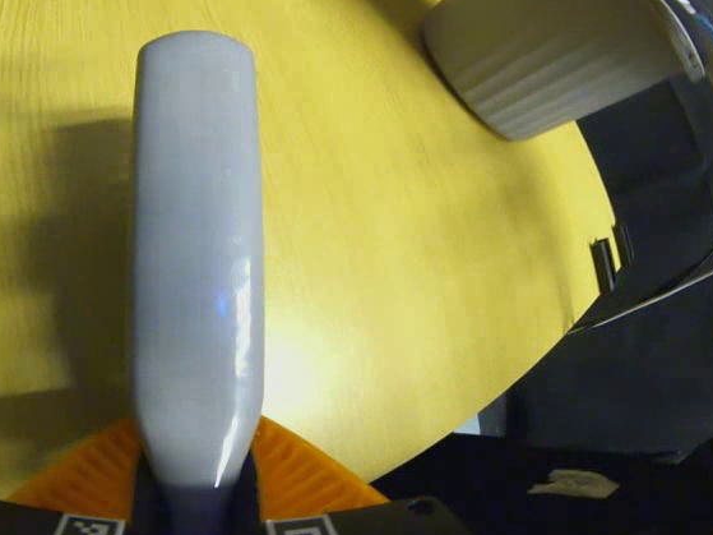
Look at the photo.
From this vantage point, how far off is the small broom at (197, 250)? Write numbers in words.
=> nine centimetres
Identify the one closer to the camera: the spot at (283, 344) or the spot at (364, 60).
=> the spot at (283, 344)
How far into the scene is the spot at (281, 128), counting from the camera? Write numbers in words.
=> twenty-three centimetres
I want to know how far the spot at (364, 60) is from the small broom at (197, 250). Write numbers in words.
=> twenty-seven centimetres
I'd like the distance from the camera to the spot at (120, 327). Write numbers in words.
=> fifteen centimetres
